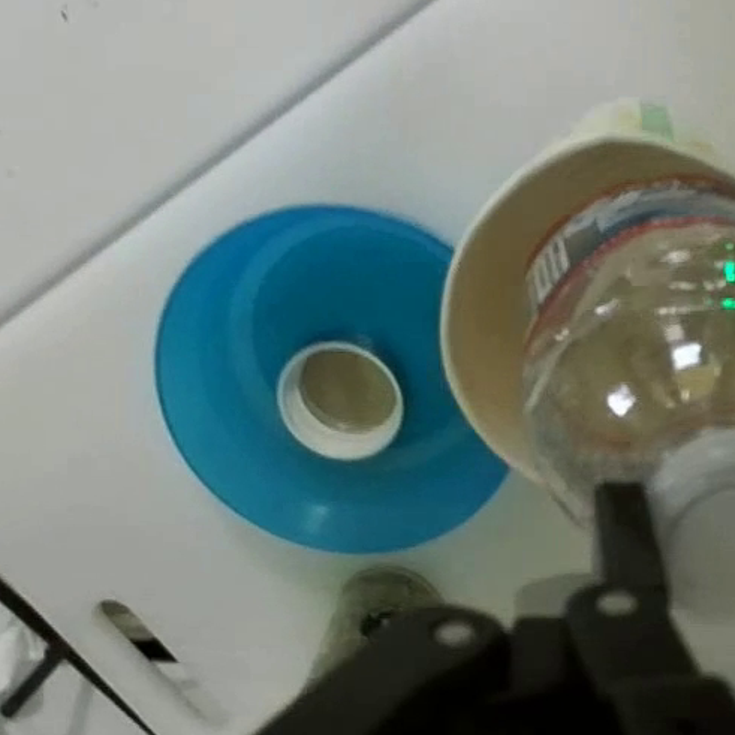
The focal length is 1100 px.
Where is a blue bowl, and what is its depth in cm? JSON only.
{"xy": [237, 351], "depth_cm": 38.4}
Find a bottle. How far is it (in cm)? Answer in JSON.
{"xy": [687, 330], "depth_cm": 18.1}
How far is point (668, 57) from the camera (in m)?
0.35
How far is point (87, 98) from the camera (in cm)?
36.7
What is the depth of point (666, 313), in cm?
18.3
